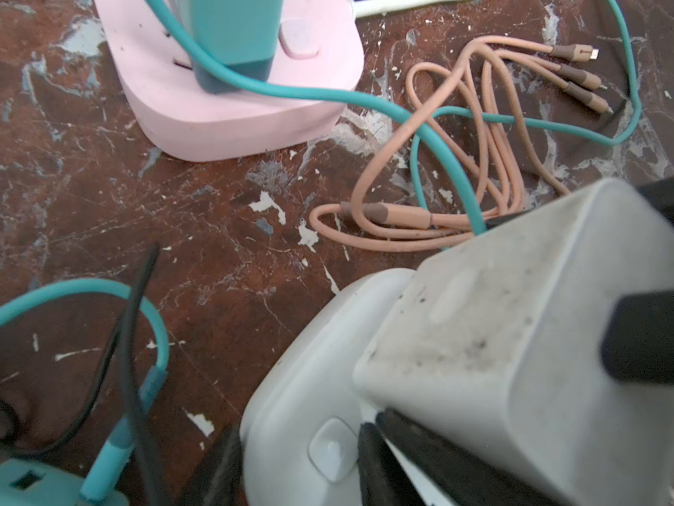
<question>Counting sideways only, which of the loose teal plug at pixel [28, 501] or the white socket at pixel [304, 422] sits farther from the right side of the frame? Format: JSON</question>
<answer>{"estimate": "the loose teal plug"}</answer>
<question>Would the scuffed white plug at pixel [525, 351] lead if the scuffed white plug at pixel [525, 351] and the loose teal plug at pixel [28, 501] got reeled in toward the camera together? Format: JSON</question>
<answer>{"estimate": "yes"}</answer>
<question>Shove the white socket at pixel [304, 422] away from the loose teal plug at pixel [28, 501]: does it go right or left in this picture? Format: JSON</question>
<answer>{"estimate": "right"}</answer>
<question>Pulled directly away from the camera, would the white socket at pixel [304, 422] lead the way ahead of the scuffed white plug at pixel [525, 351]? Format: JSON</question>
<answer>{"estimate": "yes"}</answer>
